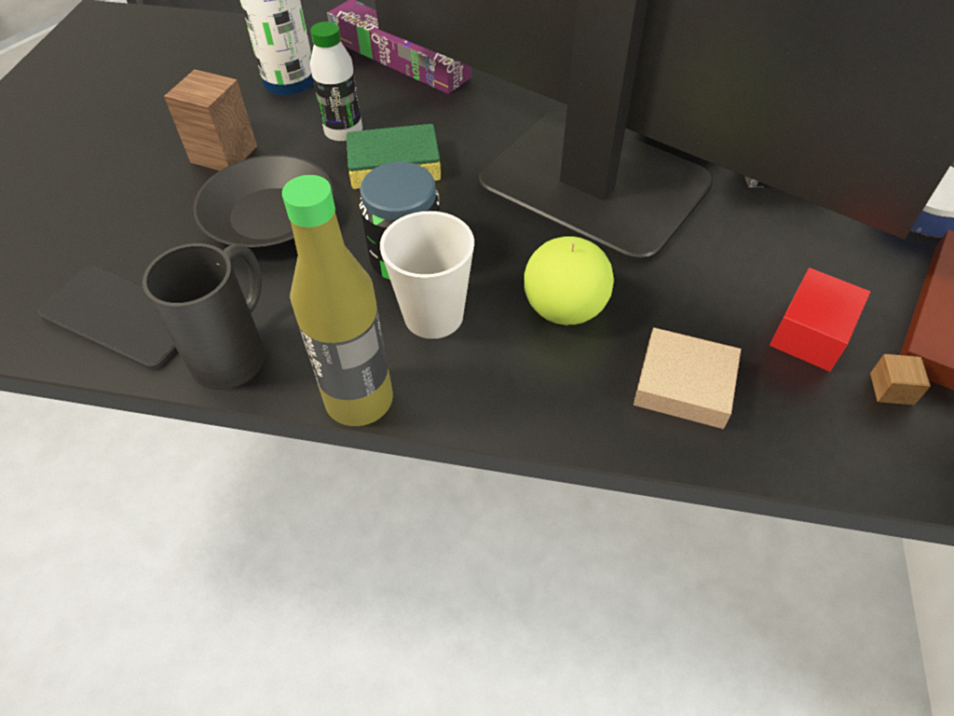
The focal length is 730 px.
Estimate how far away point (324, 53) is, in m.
0.780
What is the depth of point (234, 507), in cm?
153.5
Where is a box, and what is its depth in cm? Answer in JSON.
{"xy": [394, 48], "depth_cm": 92.3}
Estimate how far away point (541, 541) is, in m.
1.482
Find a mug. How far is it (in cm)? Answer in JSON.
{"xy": [211, 320], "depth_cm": 57.7}
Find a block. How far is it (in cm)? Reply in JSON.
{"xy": [899, 379], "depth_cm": 60.5}
